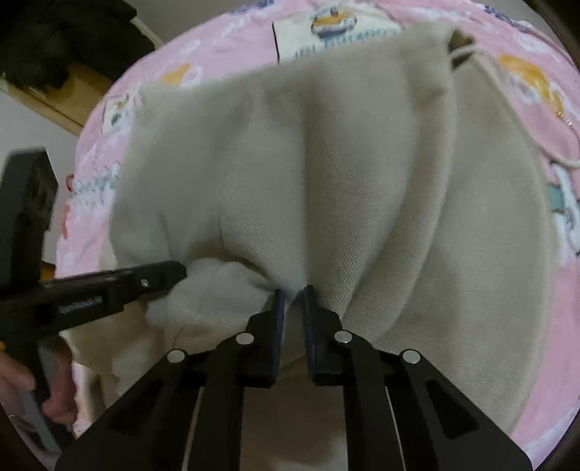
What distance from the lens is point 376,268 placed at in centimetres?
10.1

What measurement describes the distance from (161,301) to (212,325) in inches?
1.84

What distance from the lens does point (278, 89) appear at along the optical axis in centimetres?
13.2

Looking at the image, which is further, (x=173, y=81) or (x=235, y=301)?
(x=173, y=81)

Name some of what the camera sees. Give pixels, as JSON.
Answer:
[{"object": "drawcord", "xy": [464, 52]}, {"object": "pink cartoon-print bedspread", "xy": [536, 54]}]

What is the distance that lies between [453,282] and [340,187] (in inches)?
3.02

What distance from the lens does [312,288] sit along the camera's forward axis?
10.8cm

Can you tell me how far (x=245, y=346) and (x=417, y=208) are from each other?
99mm

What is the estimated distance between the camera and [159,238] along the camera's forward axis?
148mm

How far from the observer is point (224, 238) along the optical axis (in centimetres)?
12.5

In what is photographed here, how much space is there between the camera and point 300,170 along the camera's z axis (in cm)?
12.0

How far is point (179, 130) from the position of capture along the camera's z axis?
0.525ft

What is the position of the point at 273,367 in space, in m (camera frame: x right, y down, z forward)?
(-0.006, 0.042, 0.065)

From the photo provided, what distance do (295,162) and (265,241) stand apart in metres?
0.048

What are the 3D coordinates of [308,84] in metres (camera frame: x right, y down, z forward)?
(0.012, -0.107, 0.124)

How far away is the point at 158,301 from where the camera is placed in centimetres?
13.2

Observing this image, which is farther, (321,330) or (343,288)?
(343,288)

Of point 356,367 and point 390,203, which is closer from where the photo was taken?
point 356,367
